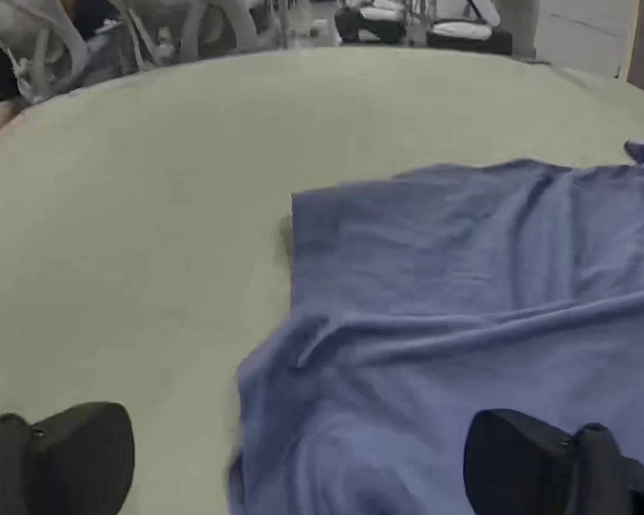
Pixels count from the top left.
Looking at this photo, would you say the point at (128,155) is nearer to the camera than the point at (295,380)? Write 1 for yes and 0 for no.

0

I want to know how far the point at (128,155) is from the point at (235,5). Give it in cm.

75.9 cm

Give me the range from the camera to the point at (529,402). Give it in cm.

15.1 cm

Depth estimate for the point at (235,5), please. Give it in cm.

82.5 cm

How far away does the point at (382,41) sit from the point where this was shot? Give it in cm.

299.5 cm

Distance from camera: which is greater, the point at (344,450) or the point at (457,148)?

the point at (457,148)

